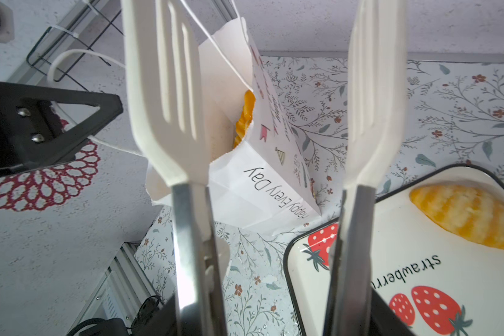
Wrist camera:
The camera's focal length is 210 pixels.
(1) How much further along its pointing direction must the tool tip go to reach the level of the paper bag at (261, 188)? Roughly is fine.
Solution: 14 cm.
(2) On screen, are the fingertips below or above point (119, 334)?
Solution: Above.
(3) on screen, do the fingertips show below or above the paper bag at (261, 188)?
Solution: Below.
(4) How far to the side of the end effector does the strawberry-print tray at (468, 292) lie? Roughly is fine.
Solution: Right 26 cm.
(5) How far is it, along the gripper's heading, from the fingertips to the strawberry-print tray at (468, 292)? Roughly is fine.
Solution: 10 cm.
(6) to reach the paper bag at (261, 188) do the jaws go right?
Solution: No.
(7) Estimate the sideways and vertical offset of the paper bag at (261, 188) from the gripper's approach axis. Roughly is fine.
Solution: Left 2 cm and down 6 cm.
